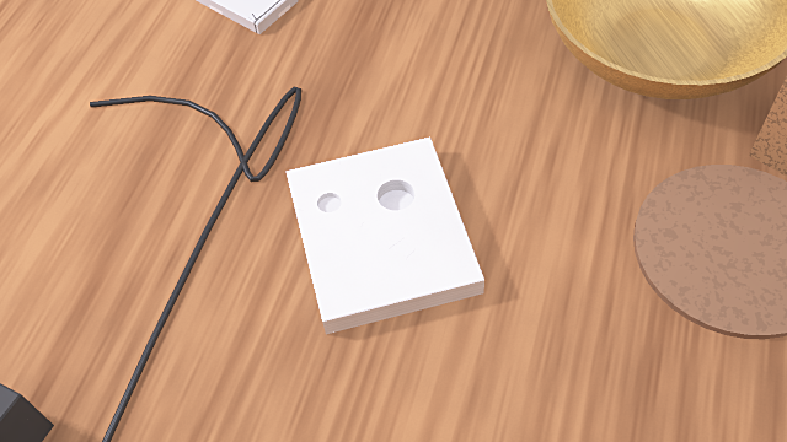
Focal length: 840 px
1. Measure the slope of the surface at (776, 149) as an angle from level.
90°.
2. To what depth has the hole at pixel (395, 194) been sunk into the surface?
0.009 meters.
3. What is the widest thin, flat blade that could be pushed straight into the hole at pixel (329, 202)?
0.013 meters.
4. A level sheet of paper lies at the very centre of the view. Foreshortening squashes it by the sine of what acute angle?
56°.
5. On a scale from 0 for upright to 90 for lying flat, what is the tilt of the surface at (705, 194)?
90°.
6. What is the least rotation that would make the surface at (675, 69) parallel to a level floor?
0°.
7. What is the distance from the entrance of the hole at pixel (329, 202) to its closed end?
0.004 meters.
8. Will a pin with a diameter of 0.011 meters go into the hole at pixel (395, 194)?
Yes.
